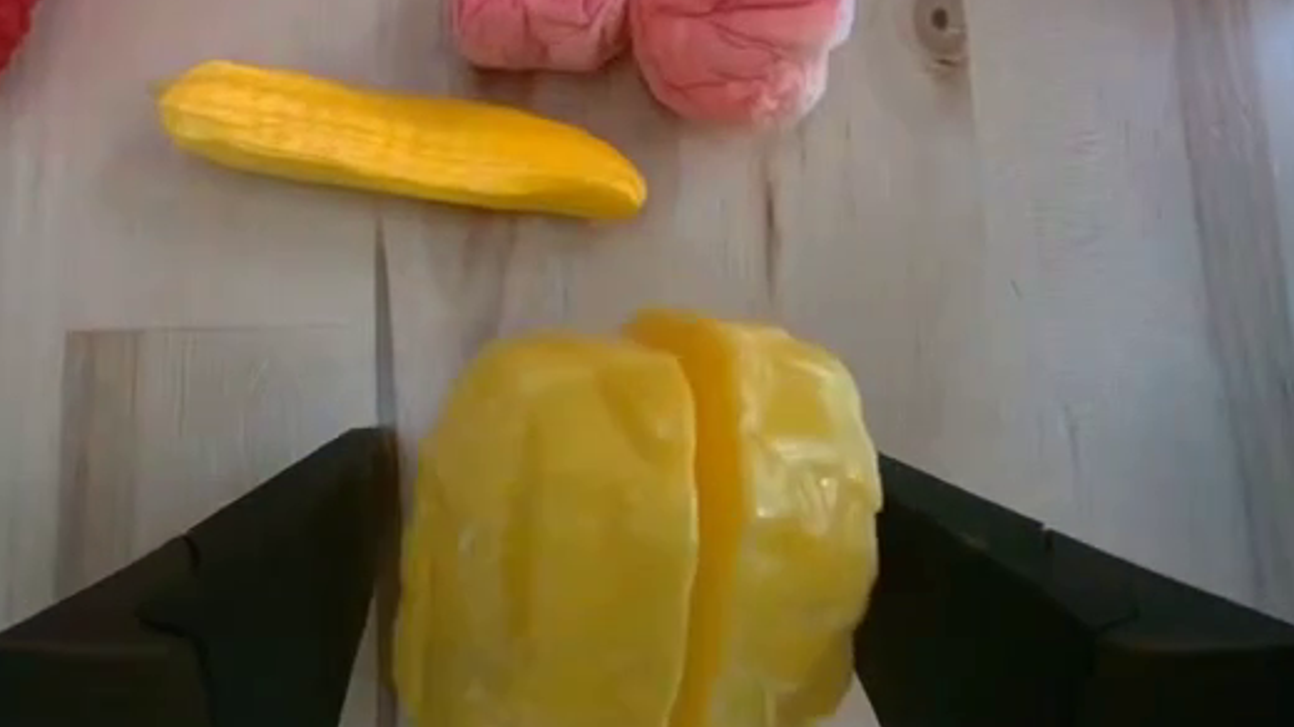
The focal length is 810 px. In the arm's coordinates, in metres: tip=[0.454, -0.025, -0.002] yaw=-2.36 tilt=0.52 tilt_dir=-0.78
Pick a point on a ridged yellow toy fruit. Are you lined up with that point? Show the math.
Ridged yellow toy fruit: at (640, 553)
Going straight down, the gripper lands at: (609, 463)
Offset right in the picture: about -0.001 m
Offset up in the picture: about -0.008 m
Picture right, in the arm's axes = (cos(yaw), sin(yaw)) = (cos(-2.36), sin(-2.36)) = (-0.710, -0.704)
Picture up, in the arm's axes = (-sin(yaw), cos(yaw)) = (0.704, -0.710)
Move = offset right * picture right + offset up * picture up = -0.001 * (-0.710, -0.704) + (-0.008) * (0.704, -0.710) = (-0.005, 0.006) m
New position = tip + move = (0.454, -0.025) + (-0.005, 0.006) = (0.449, -0.019) m
Distance to move = sqrt((-0.005)^2 + 0.006^2) = 0.008 m
Lined up (within 0.02 m)? 0.008 < 0.02, so yes
